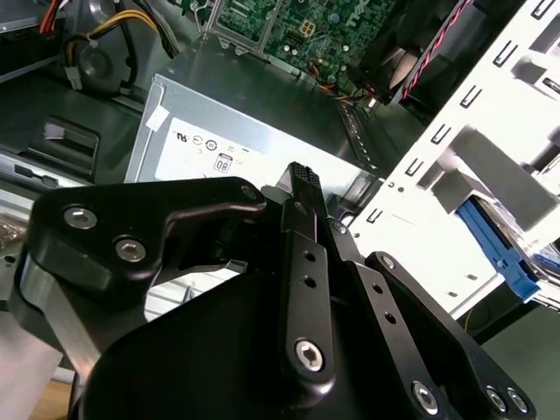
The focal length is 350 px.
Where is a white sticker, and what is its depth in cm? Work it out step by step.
Location: (160, 113)
Edges: (150, 128), (164, 107)
Span in pixels = √((164 - 150)² + (128 - 107)²) = 25 px
Actual span ≈ 1.4 cm
Depth = focal length · actual span / span in pixels = 350 · 1.4 / 25 = 19.6 cm
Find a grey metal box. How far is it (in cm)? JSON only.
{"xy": [226, 114], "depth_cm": 19.2}
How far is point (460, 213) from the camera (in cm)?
36.2
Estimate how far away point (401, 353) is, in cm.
7.3
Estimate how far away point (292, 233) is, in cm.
10.0
